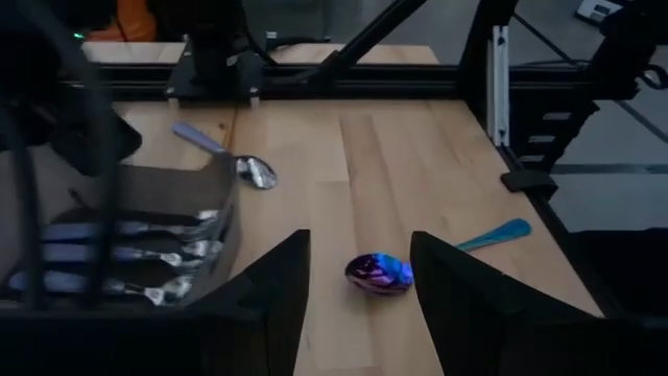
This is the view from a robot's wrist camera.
If a crop box centered on the iridescent spoon near (379, 273) were slid until it was centered on the teal handle near (516, 229), would it slide right or left?
right

After turning the printed photo 360 degrees, which side of the iridescent spoon near (379, 273) is the teal handle near (516, 229) on, left or right?
right

